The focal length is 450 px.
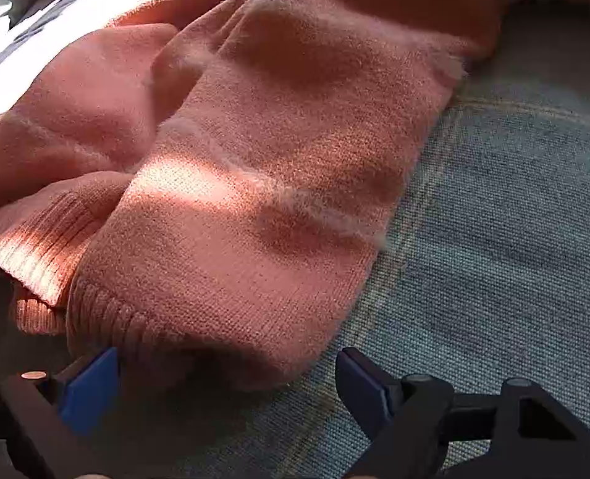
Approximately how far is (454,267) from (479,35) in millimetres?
124

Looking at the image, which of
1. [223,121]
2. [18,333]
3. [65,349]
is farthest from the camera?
[18,333]

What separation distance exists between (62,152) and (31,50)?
2.009 ft

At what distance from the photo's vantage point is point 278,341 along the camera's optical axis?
158mm

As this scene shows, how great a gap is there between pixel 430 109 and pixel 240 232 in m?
0.104

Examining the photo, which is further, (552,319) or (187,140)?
(187,140)

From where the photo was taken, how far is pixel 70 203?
0.214 m

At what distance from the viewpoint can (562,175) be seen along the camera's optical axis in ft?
0.557

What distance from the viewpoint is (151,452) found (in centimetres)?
18.4

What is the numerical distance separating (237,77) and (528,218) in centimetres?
14.5

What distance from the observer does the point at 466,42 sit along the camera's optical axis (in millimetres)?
207

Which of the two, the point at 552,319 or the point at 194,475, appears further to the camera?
the point at 194,475

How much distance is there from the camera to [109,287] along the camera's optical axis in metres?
0.149

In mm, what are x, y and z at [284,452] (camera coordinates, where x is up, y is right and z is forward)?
(-82, -2, 164)

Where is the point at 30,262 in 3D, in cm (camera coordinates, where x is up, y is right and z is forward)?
(-1.1, -13.0, 20.1)

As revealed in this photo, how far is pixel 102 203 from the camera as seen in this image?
214 millimetres

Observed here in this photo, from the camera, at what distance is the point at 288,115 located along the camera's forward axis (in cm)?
19.6

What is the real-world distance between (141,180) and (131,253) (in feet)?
0.110

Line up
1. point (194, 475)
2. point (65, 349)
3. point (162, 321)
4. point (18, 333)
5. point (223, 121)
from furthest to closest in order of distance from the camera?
point (18, 333) → point (65, 349) → point (223, 121) → point (194, 475) → point (162, 321)

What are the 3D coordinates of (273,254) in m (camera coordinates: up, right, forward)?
(-0.005, -0.008, 0.174)

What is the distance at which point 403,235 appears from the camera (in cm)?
19.0

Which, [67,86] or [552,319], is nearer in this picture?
[552,319]

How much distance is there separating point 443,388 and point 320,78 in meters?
0.149
